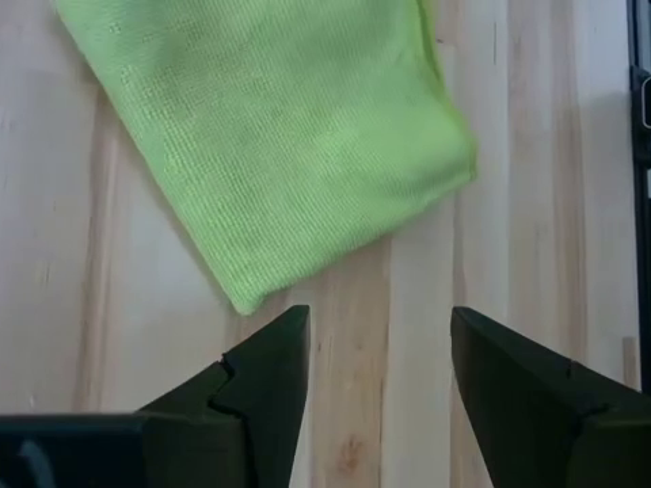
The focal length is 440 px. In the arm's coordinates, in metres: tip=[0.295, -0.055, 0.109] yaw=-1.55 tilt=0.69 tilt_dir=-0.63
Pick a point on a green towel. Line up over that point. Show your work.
Green towel: at (297, 128)
Spot straight below the gripper: (261, 326)
Error right in the picture ≈ 0.009 m
Error up in the picture ≈ 0.092 m
Picture right, in the arm's axes = (cos(yaw), sin(yaw)) = (cos(-1.55), sin(-1.55)) = (0.021, -1.000)
Picture up, in the arm's axes = (-sin(yaw), cos(yaw)) = (1.000, 0.021)
Move = error right * picture right + error up * picture up = 0.009 * (0.021, -1.000) + 0.092 * (1.000, 0.021) = (0.092, -0.007) m
Goal = tip + move = (0.295, -0.055) + (0.092, -0.007) = (0.387, -0.062) m
Distance to move = sqrt(0.092^2 + (-0.007)^2) = 0.092 m
Lined up to begin with (within 0.02 m)? 0.092 >= 0.02, so no
